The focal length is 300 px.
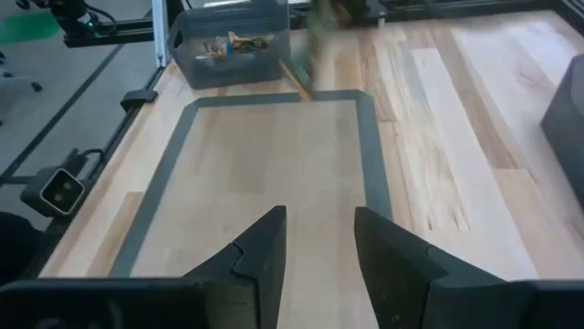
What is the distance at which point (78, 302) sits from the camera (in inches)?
1.40

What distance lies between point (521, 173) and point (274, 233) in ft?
1.188

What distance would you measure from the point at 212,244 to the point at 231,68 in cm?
29.9

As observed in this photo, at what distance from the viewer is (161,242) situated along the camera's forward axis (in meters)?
0.328

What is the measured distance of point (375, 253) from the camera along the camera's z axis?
0.084 m

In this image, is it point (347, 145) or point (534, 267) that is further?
point (347, 145)

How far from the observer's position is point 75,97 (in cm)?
218.8

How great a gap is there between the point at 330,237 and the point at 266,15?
15.94 inches

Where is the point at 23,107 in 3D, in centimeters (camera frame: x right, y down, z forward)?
(-201.4, -44.4, 219.6)

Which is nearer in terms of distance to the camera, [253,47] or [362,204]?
[362,204]

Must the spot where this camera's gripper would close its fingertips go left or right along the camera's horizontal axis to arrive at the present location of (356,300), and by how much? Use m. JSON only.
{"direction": "right", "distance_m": 0.047}

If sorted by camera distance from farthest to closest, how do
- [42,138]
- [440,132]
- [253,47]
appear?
[42,138]
[253,47]
[440,132]

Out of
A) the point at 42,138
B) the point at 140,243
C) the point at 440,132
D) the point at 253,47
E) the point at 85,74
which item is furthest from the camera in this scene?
the point at 85,74

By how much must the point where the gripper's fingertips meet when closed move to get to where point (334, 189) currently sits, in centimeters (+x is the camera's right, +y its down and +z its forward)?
(3.9, 0.8, 23.7)

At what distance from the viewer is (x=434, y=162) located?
35.4cm

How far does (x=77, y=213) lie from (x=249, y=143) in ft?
0.767

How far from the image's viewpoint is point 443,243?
0.949 ft

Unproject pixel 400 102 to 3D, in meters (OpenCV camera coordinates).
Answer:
(0.157, -0.093, 0.430)

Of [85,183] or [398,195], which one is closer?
[398,195]

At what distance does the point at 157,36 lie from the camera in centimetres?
57.8

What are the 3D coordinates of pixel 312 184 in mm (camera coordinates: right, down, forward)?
(24, 21, 355)

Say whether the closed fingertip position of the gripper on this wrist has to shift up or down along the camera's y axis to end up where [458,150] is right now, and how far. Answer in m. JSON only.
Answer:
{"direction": "up", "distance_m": 0.039}

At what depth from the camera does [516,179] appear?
0.325 meters

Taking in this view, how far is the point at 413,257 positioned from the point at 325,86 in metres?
0.439

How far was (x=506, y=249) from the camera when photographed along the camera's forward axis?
0.278m

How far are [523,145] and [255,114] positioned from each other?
353 mm

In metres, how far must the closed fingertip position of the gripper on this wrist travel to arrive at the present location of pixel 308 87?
0.160
